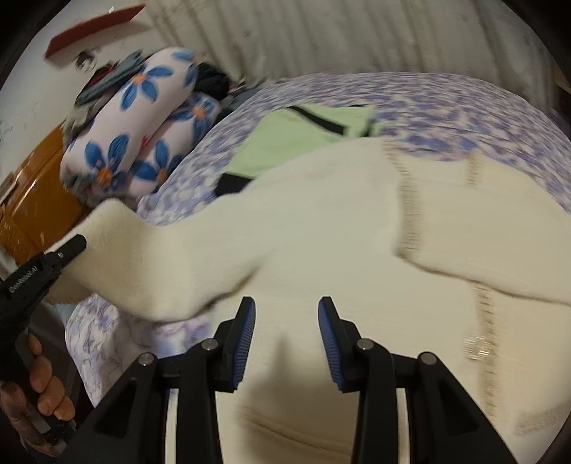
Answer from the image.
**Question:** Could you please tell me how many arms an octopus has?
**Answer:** An octopus has eight arms.

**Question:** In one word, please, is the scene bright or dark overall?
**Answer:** Bright

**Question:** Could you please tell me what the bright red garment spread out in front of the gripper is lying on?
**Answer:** The garment is cream, not red; it's on a bed.

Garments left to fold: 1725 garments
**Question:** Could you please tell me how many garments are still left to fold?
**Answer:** 1725 garments

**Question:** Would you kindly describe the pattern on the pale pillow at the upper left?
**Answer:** It has a pattern of large blue flowers.

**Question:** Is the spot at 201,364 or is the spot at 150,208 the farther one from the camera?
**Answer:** Of the spot at 201,364 and the spot at 150,208, the camera is farther from the spot at 150,208.

